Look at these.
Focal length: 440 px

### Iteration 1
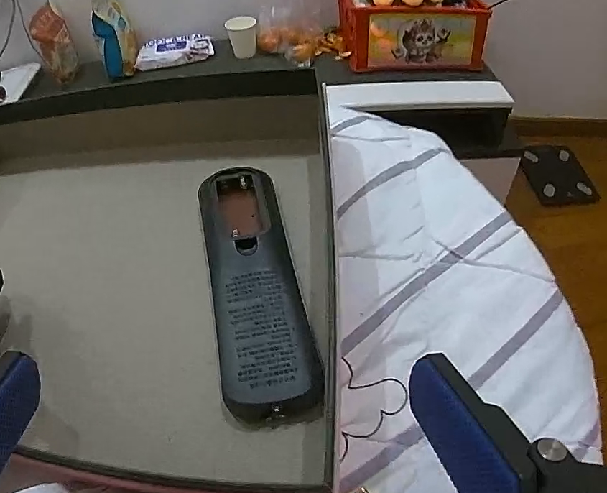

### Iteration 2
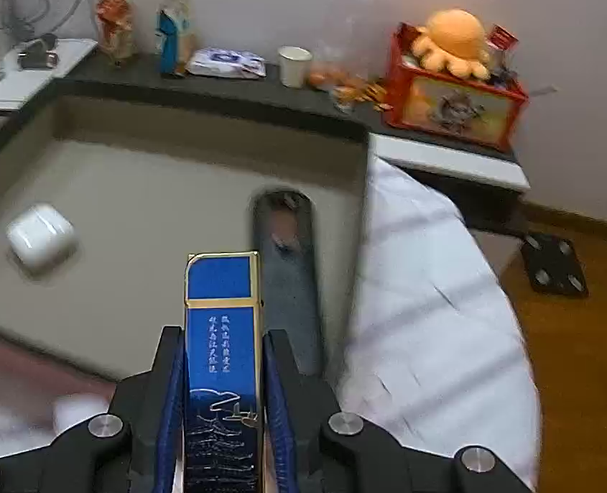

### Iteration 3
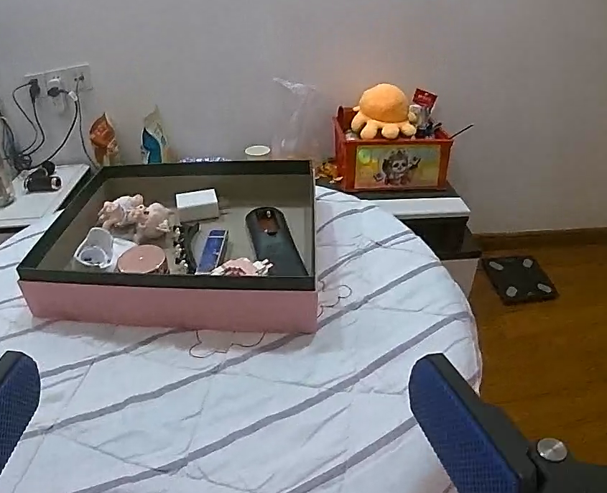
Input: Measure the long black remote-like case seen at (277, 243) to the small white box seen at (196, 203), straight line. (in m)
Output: 0.12 m
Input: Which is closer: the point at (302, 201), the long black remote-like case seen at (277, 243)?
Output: the long black remote-like case seen at (277, 243)
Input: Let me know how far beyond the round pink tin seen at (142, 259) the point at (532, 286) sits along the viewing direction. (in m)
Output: 1.13 m
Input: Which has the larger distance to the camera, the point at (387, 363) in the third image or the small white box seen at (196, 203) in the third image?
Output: the small white box seen at (196, 203) in the third image
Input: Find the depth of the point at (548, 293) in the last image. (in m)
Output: 1.48 m
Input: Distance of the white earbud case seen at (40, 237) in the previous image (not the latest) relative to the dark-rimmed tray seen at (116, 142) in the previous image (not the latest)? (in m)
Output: 0.13 m
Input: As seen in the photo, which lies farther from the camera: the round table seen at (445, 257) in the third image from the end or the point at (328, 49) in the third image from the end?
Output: the point at (328, 49) in the third image from the end
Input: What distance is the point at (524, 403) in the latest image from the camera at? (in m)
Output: 1.12 m
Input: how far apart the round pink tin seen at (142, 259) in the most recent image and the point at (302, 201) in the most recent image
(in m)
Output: 0.24 m
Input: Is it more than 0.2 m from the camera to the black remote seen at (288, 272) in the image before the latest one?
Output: yes
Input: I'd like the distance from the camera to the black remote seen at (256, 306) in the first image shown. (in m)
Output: 0.21 m
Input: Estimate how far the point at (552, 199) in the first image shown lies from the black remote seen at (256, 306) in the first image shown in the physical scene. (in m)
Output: 1.29 m
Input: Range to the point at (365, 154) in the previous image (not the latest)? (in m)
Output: 0.33 m
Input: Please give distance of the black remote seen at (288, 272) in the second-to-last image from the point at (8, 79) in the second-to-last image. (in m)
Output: 1.09 m
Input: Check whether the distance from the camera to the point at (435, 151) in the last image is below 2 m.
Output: yes
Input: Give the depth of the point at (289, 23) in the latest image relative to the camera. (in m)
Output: 1.20 m
